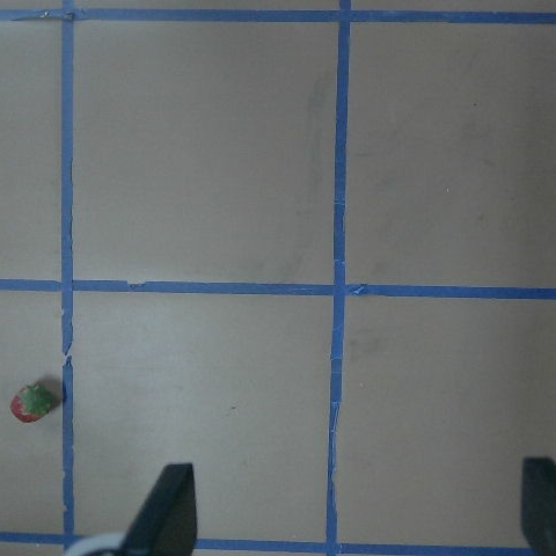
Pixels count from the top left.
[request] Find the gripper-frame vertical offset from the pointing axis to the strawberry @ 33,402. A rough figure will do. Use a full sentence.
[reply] The gripper's vertical error to the strawberry @ 33,402, expressed in its own frame, is 0.08 meters down.
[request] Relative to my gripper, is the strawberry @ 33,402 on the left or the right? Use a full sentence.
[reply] Horizontally, the strawberry @ 33,402 is offset from the gripper to the left.
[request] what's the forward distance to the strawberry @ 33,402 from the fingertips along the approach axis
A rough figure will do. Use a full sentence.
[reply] The gripper's remaining advance to be level with the strawberry @ 33,402 is 0.29 meters.
